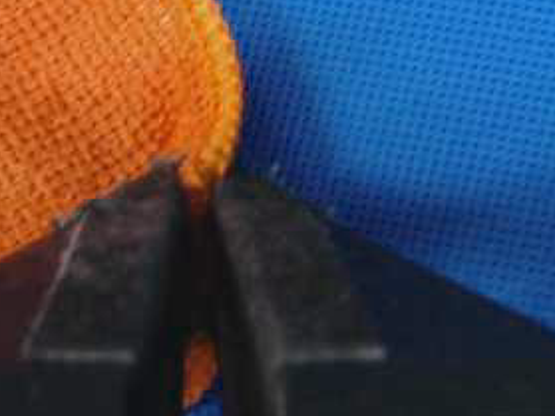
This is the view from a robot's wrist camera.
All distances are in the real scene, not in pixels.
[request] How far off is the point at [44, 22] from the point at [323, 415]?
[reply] About 0.095 metres apart.
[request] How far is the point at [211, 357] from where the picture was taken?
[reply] Estimated at 0.145 metres.
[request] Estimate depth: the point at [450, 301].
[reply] Depth: 0.100 metres.
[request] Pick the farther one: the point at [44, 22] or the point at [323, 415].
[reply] The point at [44, 22], it's more distant.
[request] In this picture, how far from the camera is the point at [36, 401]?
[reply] About 0.081 metres.
